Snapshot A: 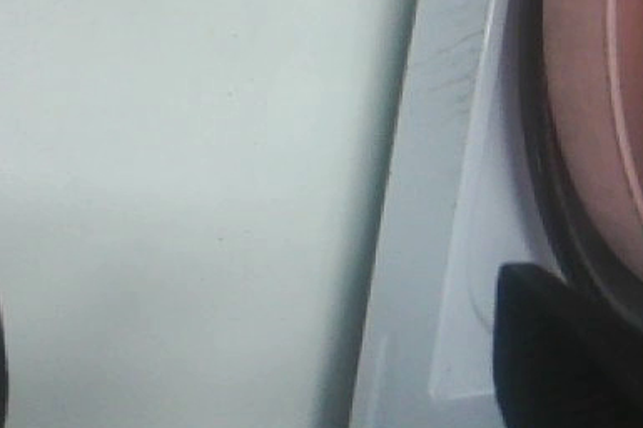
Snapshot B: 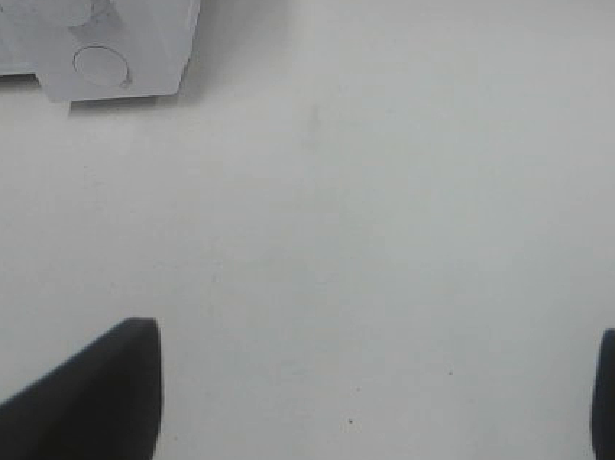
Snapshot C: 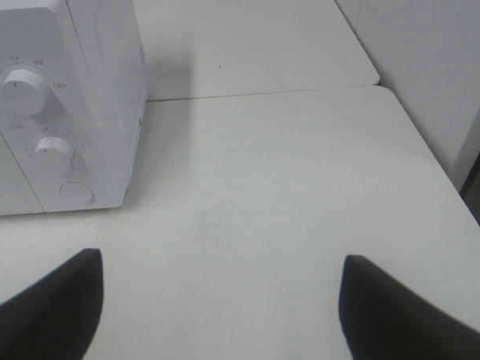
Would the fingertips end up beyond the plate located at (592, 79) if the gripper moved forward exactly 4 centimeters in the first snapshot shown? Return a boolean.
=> False
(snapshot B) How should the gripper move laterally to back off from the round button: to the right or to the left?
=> right
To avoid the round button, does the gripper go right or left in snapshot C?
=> right
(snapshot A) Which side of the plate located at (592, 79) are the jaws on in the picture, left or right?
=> left
